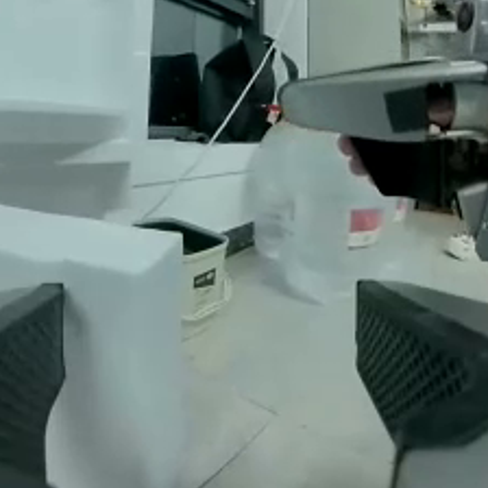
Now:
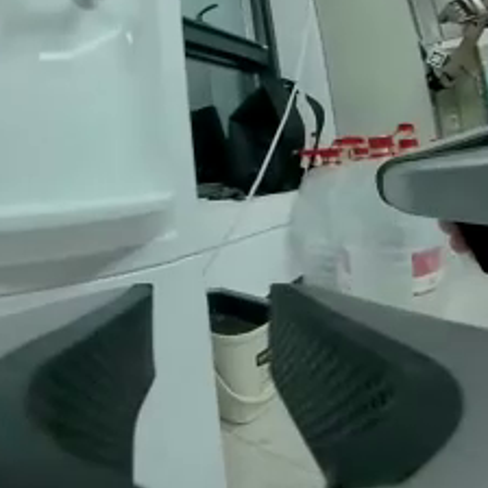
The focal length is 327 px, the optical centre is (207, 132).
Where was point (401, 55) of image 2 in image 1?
[382, 29]
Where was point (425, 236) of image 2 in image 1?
[367, 196]
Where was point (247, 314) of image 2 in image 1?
[192, 242]
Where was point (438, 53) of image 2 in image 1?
[421, 33]
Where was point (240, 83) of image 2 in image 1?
[223, 34]
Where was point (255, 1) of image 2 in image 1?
out of view
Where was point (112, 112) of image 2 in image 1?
[85, 33]
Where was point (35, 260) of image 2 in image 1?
[6, 141]
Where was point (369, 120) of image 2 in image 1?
hidden
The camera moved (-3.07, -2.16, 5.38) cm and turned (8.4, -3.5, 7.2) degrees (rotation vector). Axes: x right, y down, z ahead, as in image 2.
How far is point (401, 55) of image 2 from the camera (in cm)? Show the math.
Match in image 1: (382, 29)
Lens distortion: too large to triangulate
Depth ~ 123.0 cm
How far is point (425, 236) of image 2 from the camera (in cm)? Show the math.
Match in image 1: (367, 196)
Lens distortion: too large to triangulate
Depth ~ 62.8 cm
